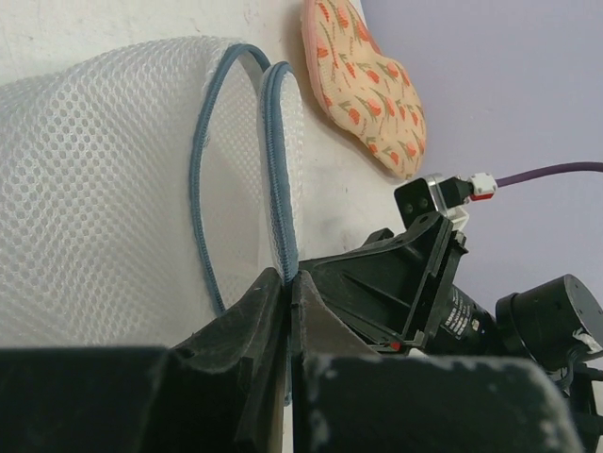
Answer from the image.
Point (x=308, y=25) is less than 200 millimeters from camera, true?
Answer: no
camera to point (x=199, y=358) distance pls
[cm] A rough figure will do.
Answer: The estimated depth of point (x=199, y=358) from the camera is 7 centimeters.
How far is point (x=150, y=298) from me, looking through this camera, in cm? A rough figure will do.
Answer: The depth of point (x=150, y=298) is 21 centimeters.
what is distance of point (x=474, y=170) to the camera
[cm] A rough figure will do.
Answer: Measured from the camera, point (x=474, y=170) is 66 centimeters away.
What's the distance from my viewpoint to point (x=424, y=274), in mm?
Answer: The estimated depth of point (x=424, y=274) from the camera is 251 millimeters.
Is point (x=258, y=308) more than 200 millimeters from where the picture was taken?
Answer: no
